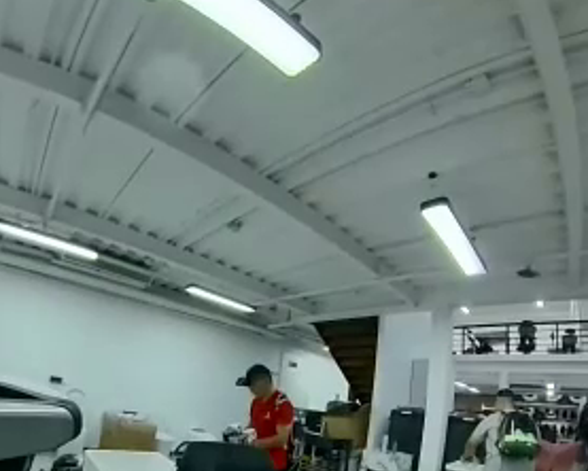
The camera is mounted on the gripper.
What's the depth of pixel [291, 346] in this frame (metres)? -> ~5.56 meters.
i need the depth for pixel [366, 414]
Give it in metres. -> ~4.04 meters.
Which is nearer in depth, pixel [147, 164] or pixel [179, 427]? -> Pixel [147, 164].
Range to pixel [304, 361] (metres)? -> ~5.61 meters.
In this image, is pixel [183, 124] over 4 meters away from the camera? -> No.
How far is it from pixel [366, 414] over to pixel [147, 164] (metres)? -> ~4.06 meters.
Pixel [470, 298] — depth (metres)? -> ~3.85 meters.
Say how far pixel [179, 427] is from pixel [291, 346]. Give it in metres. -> ~2.45 meters.
